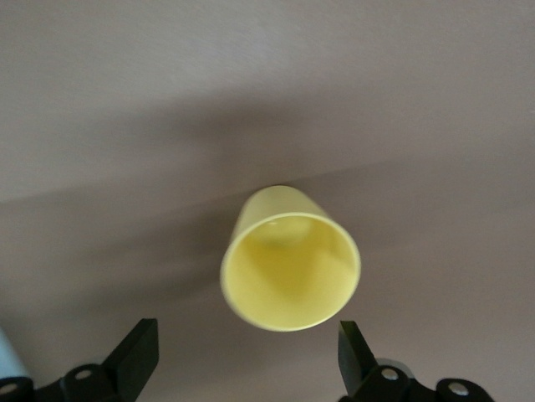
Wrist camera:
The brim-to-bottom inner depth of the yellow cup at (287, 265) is 8 centimeters.
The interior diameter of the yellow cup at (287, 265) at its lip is 7 centimeters.
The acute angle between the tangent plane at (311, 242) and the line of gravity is 12 degrees.
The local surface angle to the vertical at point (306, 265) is 6 degrees.
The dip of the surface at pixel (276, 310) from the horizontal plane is 79 degrees.
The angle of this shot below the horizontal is 70 degrees.
